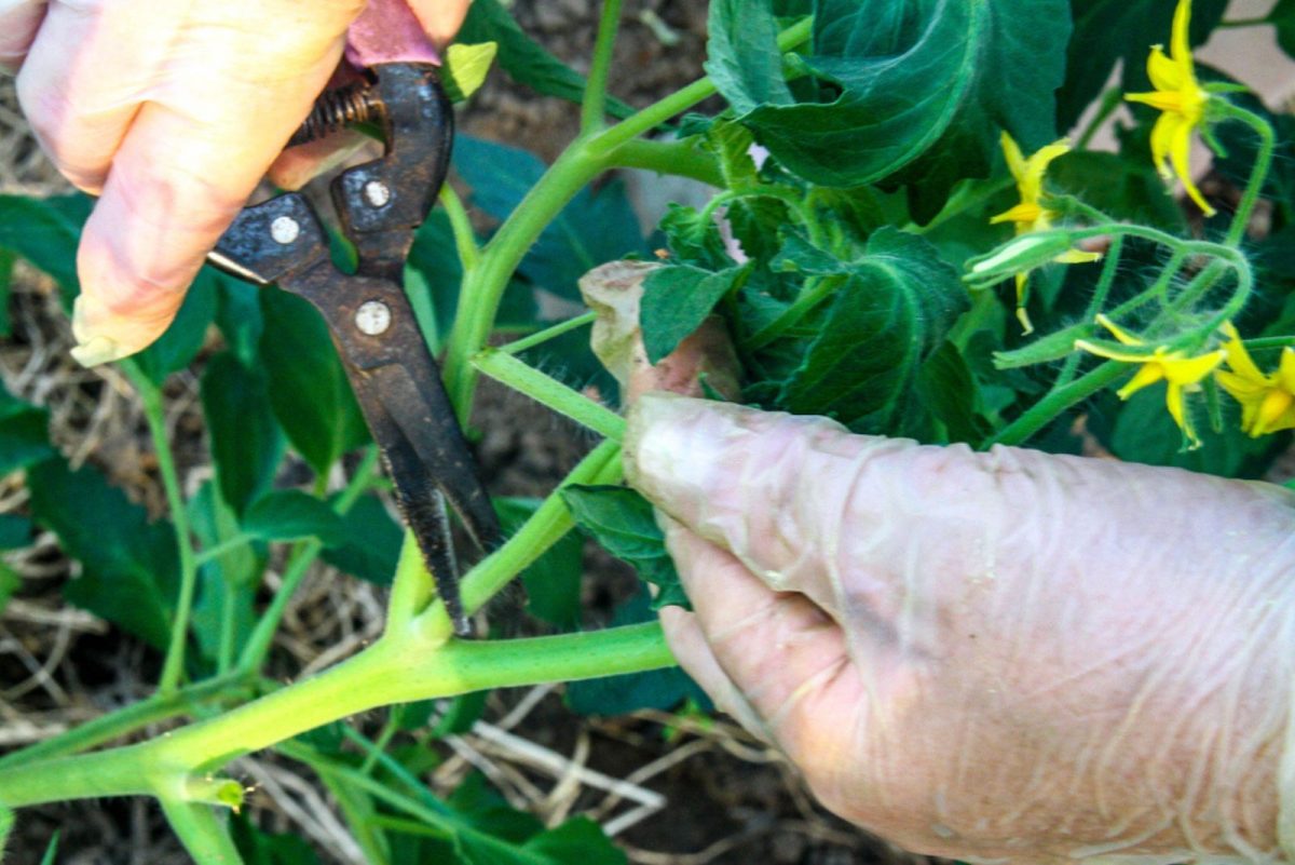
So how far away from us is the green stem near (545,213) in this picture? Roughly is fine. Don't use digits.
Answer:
Forty-five centimetres
